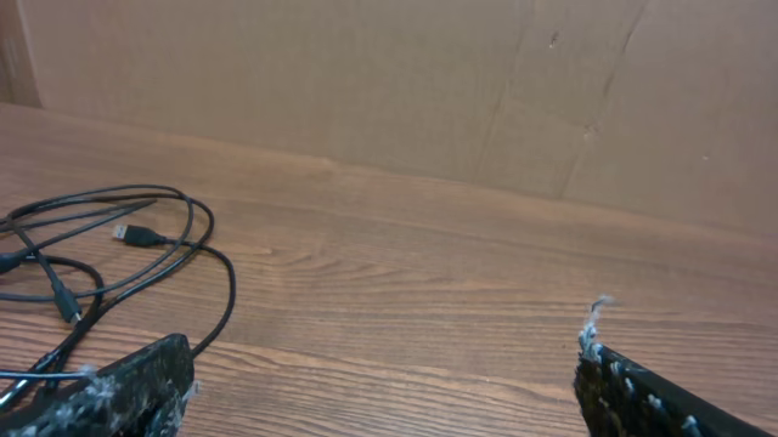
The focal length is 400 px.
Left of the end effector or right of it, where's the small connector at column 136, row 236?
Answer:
Left
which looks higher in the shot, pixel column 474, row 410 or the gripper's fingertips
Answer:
The gripper's fingertips
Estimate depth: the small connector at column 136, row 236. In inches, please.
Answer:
14.2 inches
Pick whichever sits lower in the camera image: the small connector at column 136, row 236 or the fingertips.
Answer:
The fingertips
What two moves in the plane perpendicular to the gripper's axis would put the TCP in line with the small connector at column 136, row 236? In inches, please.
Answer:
Left 9.2 inches / down 4.0 inches
